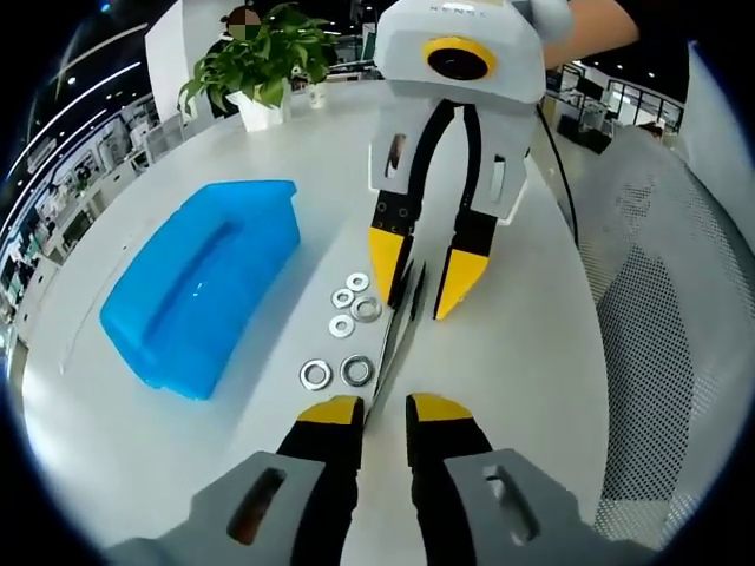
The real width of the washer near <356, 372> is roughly 0.7 inches.
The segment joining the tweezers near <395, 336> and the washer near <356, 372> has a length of 1.2 inches.
